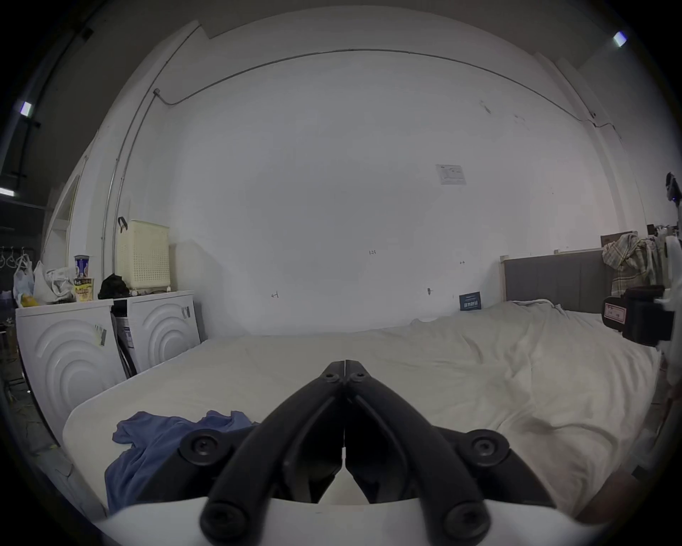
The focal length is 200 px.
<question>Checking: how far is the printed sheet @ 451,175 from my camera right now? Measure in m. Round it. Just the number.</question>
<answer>1.2</answer>
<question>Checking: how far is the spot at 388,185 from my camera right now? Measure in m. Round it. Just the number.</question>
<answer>1.2</answer>
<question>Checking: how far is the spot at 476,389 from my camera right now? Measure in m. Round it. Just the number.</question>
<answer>0.4</answer>
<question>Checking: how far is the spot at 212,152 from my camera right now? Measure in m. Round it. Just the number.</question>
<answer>1.3</answer>
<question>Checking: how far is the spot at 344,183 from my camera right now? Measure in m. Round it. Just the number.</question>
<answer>1.2</answer>
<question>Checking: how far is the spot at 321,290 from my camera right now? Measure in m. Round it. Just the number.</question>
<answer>1.2</answer>
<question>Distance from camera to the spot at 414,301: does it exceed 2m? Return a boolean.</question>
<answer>False</answer>
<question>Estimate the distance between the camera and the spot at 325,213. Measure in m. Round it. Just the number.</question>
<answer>1.2</answer>
